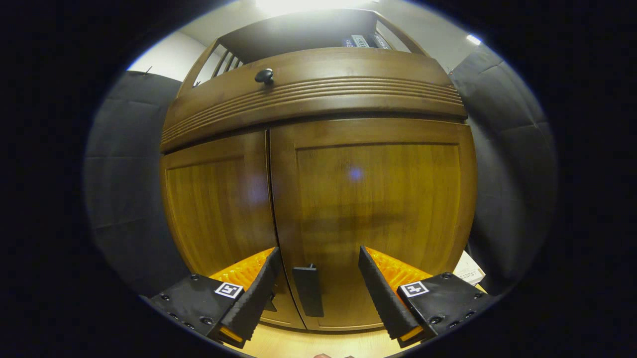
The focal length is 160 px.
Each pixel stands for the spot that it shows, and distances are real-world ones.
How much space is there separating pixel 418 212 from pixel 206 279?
21.3 cm

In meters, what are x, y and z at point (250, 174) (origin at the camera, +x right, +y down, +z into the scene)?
(-0.084, -0.012, 0.181)

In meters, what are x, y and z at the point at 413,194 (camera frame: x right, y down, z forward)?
(0.106, 0.015, 0.157)

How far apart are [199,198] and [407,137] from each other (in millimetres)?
298

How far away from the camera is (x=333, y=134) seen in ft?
0.537

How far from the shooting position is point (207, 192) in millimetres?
191

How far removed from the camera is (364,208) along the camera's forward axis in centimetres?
16.7

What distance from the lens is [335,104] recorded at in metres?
0.160

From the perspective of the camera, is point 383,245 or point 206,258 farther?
point 206,258

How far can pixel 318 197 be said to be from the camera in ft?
0.565

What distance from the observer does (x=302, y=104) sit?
0.164 meters

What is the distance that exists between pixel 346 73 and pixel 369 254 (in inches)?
9.23

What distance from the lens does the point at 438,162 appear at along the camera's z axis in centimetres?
14.9

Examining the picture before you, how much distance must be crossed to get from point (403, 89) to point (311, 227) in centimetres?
22.7

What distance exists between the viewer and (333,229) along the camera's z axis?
174 millimetres

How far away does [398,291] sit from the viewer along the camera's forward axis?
0.208 feet

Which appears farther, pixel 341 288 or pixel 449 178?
pixel 341 288

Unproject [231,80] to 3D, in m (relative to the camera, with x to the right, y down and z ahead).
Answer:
(-0.141, -0.186, 0.176)

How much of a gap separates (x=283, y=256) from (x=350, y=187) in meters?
0.133

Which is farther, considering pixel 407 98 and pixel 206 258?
pixel 206 258

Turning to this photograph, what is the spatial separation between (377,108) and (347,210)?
136mm
